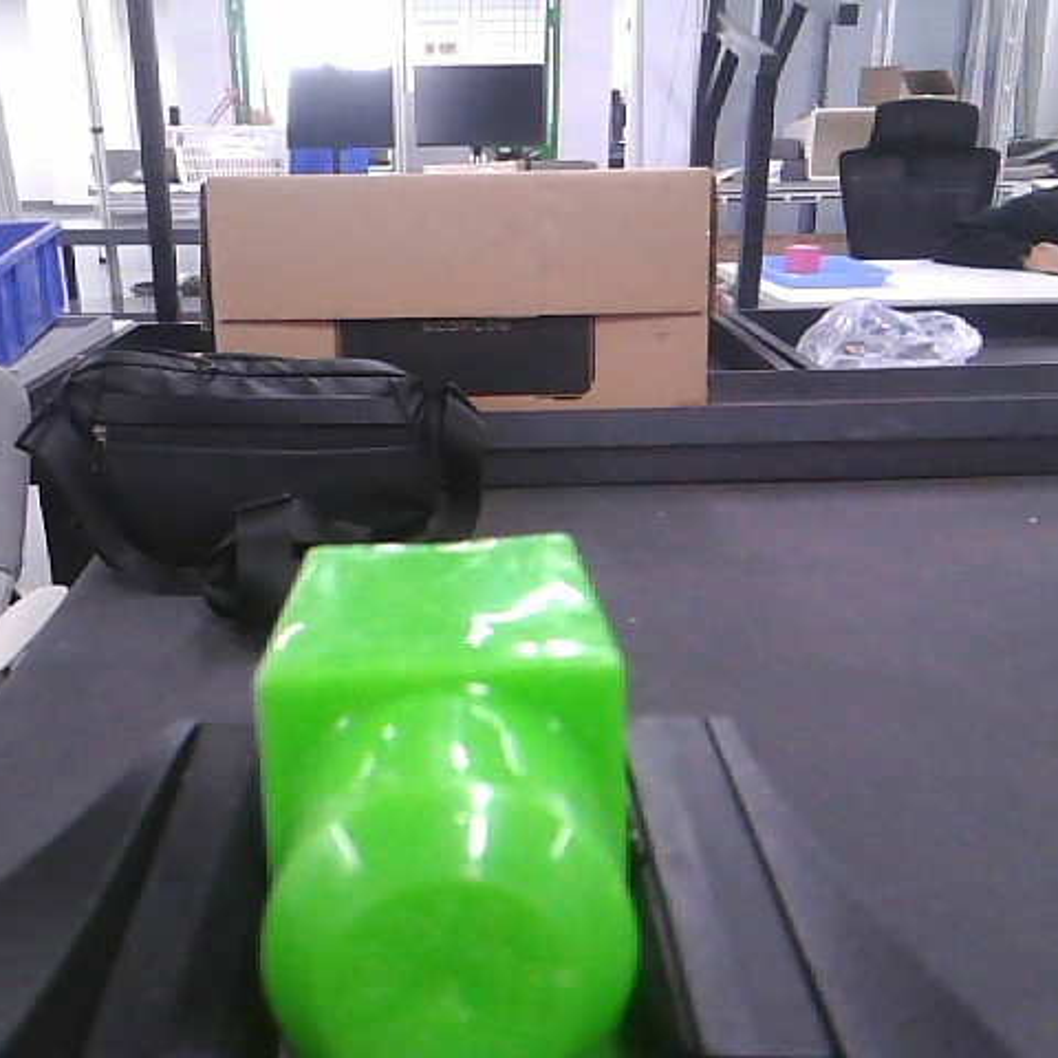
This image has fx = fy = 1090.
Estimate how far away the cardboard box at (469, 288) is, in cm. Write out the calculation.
Physical size ≈ 44.1 cm
Edge pixels: (210, 288), (708, 288)
Apparent size = 708 − 210 = 498 px
Depth = focal length × physical size / apparent size = 1090 × 44.1 / 498 = 96.5 cm
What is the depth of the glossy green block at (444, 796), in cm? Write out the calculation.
Physical size ≈ 2.9 cm
Edge pixels: (264, 800), (624, 794)
Apparent size = √((624 − 264)² + (800 − 794)²) = 360 px
Depth = focal length × physical size / apparent size = 1090 × 2.9 / 360 = 8.8 cm
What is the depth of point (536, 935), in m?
0.076
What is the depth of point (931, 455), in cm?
99.5
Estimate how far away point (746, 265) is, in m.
1.882
